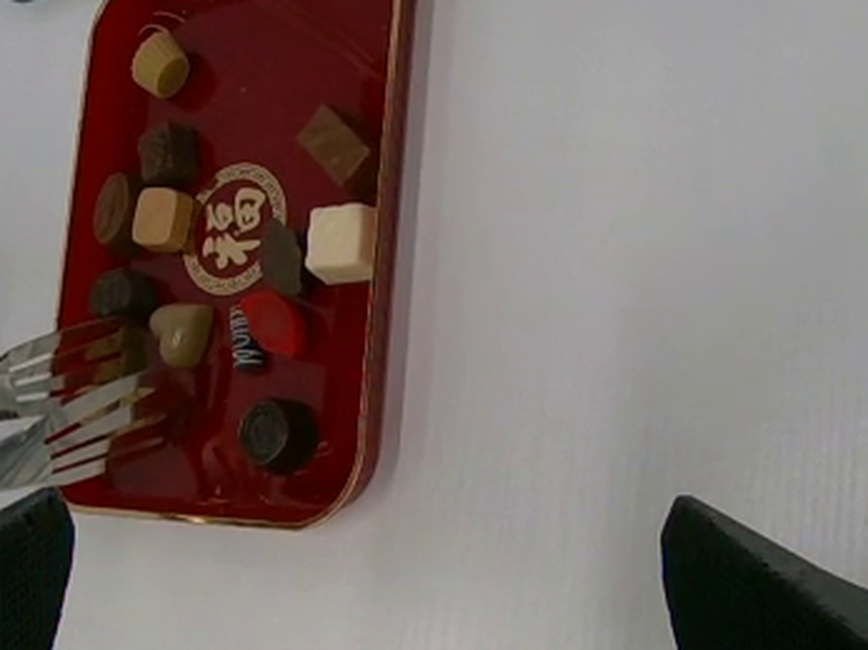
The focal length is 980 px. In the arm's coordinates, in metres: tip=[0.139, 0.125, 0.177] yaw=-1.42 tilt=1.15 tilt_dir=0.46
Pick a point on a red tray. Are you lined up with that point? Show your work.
Red tray: pixel (291, 13)
Where the gripper would land, going straight down: (690, 553)
Error right in the image ~ -0.152 m
Error up in the image ~ 0.221 m
Image right, in the arm's axes = (cos(yaw), sin(yaw)) = (cos(-1.42), sin(-1.42)) = (0.150, -0.989)
Image up, in the arm's axes = (-sin(yaw), cos(yaw)) = (0.989, 0.150)
Move = error right * image right + error up * image up = -0.152 * (0.150, -0.989) + 0.221 * (0.989, 0.150) = (0.196, 0.183) m
New position = tip + move = (0.139, 0.125) + (0.196, 0.183) = (0.335, 0.308) m
Distance to move = sqrt(0.196**2 + 0.183**2) = 0.268 m
Lined up (within 0.02 m)? 0.268 >= 0.02, so no
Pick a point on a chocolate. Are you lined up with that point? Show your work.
Chocolate: pixel (168, 151)
Where the gripper would land, going straight down: (690, 553)
Error right in the image ~ -0.204 m
Error up in the image ~ 0.168 m
Image right, in the arm's axes = (cos(yaw), sin(yaw)) = (cos(-1.42), sin(-1.42)) = (0.150, -0.989)
Image up, in the arm's axes = (-sin(yaw), cos(yaw)) = (0.989, 0.150)
Move = error right * image right + error up * image up = -0.204 * (0.150, -0.989) + 0.168 * (0.989, 0.150) = (0.136, 0.227) m
New position = tip + move = (0.139, 0.125) + (0.136, 0.227) = (0.275, 0.352) m
Distance to move = sqrt(0.136**2 + 0.227**2) = 0.265 m
Lined up (within 0.02 m)? 0.265 >= 0.02, so no
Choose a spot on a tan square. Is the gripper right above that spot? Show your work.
Tan square: pixel (163, 218)
Where the gripper would land, going straight down: (690, 553)
Error right in the image ~ -0.207 m
Error up in the image ~ 0.140 m
Image right, in the arm's axes = (cos(yaw), sin(yaw)) = (cos(-1.42), sin(-1.42)) = (0.150, -0.989)
Image up, in the arm's axes = (-sin(yaw), cos(yaw)) = (0.989, 0.150)
Move = error right * image right + error up * image up = -0.207 * (0.150, -0.989) + 0.140 * (0.989, 0.150) = (0.107, 0.226) m
New position = tip + move = (0.139, 0.125) + (0.107, 0.226) = (0.246, 0.351) m
Distance to move = sqrt(0.107**2 + 0.226**2) = 0.250 m
Lined up (within 0.02 m)? 0.250 >= 0.02, so no
